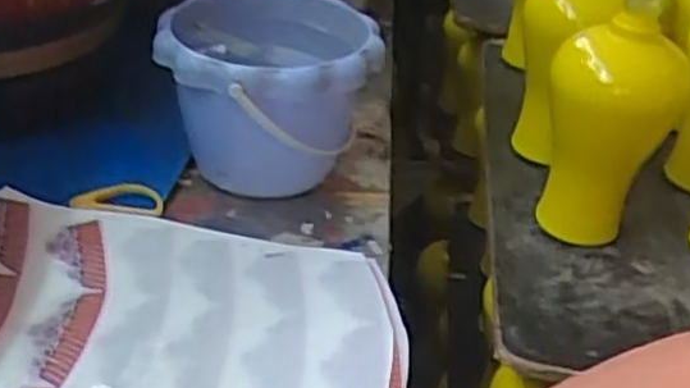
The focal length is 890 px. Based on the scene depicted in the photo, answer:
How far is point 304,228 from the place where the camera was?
612 millimetres

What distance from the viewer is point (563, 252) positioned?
2.512ft

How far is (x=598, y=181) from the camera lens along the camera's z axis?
2.391 ft

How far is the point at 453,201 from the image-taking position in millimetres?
1305

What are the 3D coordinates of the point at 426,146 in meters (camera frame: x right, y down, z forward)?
(0.131, -0.076, 1.452)

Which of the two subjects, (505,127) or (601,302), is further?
(505,127)

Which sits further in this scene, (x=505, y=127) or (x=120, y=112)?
(x=505, y=127)

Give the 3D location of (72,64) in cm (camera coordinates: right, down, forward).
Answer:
(-19.4, -9.2, 62.5)

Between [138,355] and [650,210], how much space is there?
1.827 feet

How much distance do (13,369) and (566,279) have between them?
44.6cm

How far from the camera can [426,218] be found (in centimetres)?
128.9

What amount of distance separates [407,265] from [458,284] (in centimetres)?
16.8

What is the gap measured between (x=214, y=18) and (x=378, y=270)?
232 mm

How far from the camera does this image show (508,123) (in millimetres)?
1108

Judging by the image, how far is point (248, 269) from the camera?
1.874 feet

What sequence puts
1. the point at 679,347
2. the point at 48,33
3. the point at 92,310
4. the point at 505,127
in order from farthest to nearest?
1. the point at 505,127
2. the point at 48,33
3. the point at 92,310
4. the point at 679,347

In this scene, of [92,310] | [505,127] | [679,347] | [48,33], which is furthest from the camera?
[505,127]

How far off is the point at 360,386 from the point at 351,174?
0.754ft

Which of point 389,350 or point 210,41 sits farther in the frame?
point 210,41

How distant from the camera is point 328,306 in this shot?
1.788ft

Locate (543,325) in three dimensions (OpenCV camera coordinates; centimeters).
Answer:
(14.7, 9.8, 67.3)

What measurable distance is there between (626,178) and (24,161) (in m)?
0.470

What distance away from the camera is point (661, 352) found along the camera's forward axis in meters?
0.363
